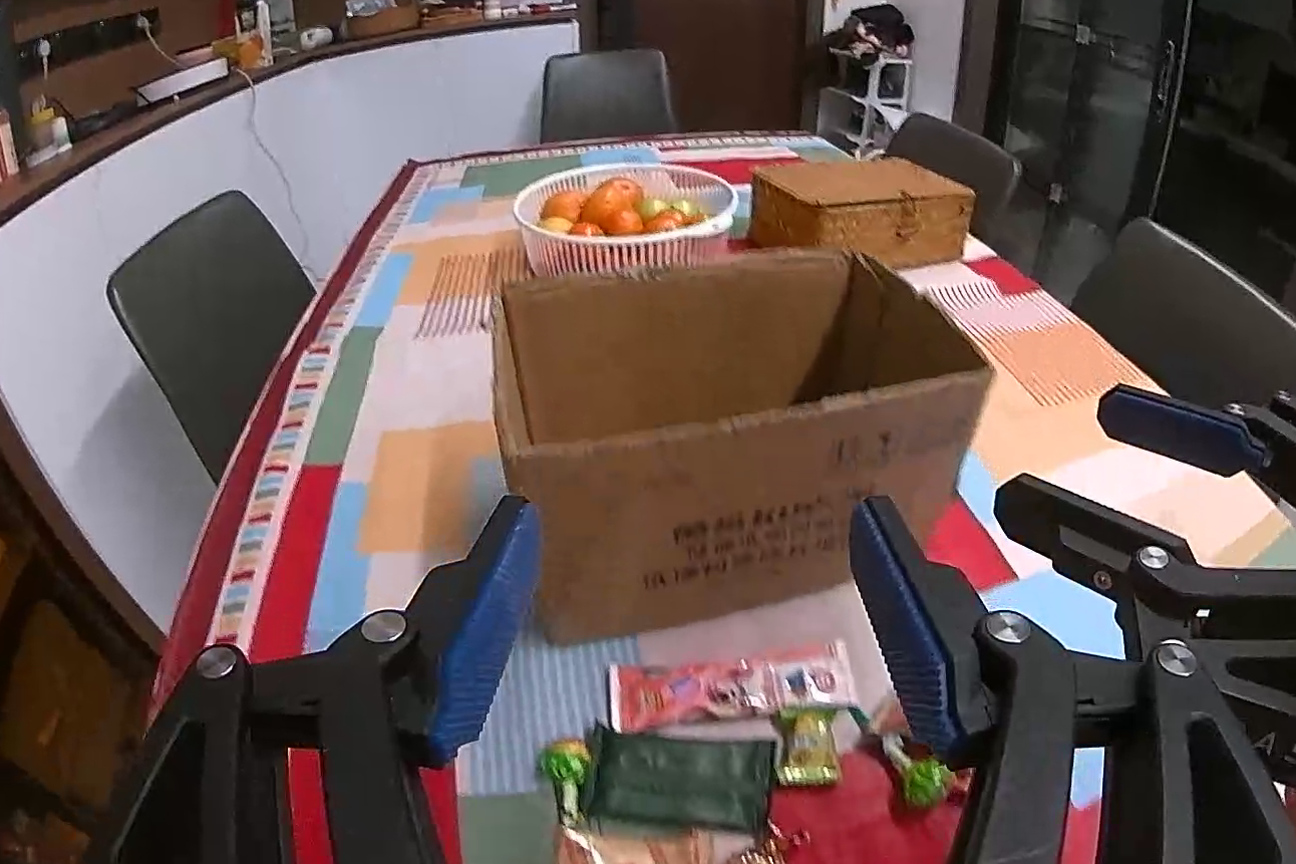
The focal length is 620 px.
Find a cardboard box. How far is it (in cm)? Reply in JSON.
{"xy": [731, 429], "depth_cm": 24.2}
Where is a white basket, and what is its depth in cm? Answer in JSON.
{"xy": [623, 229], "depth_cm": 62.1}
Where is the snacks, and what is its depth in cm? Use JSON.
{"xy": [691, 772], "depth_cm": 24.4}
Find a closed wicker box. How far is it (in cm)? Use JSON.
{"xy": [862, 215], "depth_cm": 64.5}
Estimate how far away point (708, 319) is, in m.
0.38
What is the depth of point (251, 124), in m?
1.18
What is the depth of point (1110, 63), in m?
1.27
